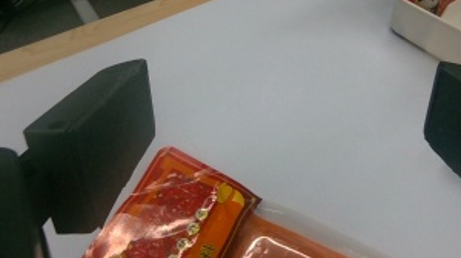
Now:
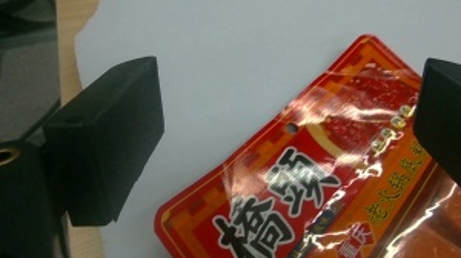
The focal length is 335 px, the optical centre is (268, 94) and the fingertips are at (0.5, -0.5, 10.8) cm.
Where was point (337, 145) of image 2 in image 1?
out of view
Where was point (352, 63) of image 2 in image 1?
[155, 179]
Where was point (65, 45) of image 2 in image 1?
out of view
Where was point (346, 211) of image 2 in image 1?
out of view
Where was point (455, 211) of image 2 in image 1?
out of view
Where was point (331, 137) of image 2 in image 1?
out of view
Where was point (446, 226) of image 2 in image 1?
out of view
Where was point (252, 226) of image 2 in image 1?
out of view
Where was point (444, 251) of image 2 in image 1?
out of view
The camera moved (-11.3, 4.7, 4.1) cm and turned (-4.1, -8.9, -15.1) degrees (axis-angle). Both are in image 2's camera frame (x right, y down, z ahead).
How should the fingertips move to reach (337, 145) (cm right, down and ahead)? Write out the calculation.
Same point in image 1: out of view, so can't triangulate
Depth ≈ 18.6 cm
Right of the camera = (x - centre x) × depth / focal length = (337 - 268) × 18.6 / 335 = 3.8 cm
Down from the camera = (y - centre y) × depth / focal length = (145 - 94) × 18.6 / 335 = 2.8 cm
From the fingertips = (right, down, depth) - fingertips = (3.8, 2.8, 18.6) - (0.5, -0.5, 10.8) = (3.3, 3.3, 7.8) cm
Is that point where the fingertips would close? no
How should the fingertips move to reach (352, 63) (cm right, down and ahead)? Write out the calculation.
Same point in image 1: (155, 179)
Lens distortion: small
Without the rotation = (155, 179) rotated by (4.1, 8.9, 15.1) degrees = (197, 127)
Disparity in x = 197 - 352 = -155 px
Pixels from centre = 197 - 268 = -71 px
Depth = (focal length × move right - pixels from centre × move ahead) / disparity = (335 × (-11.3) - (-71) × 4.1) / (-155) = (-3785.5 - (-291.1)) / (-155) = -3494.4 / (-155) = 22.5 cm
Right of the camera = (x - centre x) × depth / focal length = (352 - 268) × 22.5 / 335 = 5.6 cm
Down from the camera = (y - centre y) × depth / focal length = (63 - 94) × 22.5 / 335 = -2.1 cm
From the fingertips = (right, down, depth) - fingertips = (5.6, -2.1, 22.5) - (0.5, -0.5, 10.8) = (5.1, -1.6, 11.7) cm
Is that point where the fingertips would close? no
